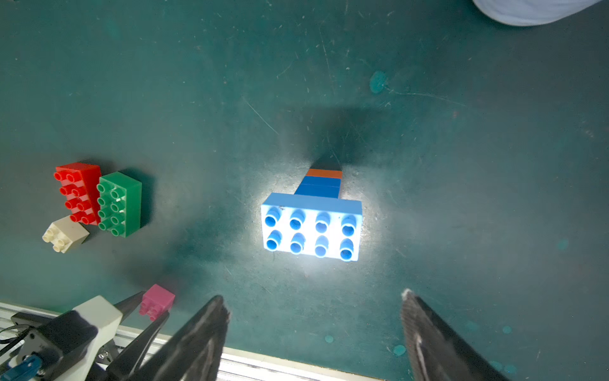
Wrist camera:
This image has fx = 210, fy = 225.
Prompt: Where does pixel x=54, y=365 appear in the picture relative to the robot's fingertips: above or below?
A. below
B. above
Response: A.

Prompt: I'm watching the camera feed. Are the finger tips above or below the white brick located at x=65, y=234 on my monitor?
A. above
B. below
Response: B.

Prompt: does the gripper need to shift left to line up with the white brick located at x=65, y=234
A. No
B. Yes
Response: B.

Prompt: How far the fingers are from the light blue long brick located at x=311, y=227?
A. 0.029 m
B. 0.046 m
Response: B.

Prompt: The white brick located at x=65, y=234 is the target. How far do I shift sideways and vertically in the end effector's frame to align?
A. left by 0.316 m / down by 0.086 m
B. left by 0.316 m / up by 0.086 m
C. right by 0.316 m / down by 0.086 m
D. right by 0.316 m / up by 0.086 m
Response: A.

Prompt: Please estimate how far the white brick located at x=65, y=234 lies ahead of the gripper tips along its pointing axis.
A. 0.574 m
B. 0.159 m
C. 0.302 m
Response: B.

